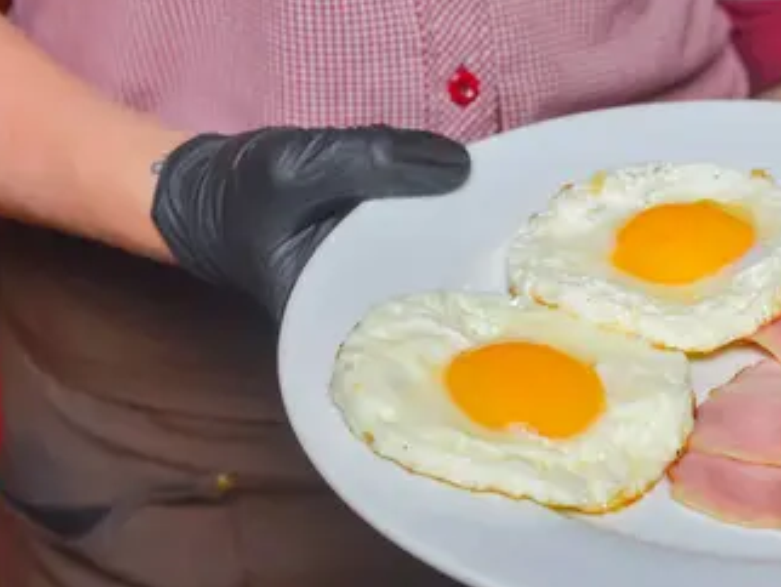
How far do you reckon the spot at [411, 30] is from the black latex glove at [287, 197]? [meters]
0.072 metres.
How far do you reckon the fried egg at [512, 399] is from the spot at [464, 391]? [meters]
0.015 metres.
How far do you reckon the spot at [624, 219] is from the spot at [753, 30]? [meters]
0.129 metres.
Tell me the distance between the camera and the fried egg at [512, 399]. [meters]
0.775 metres.
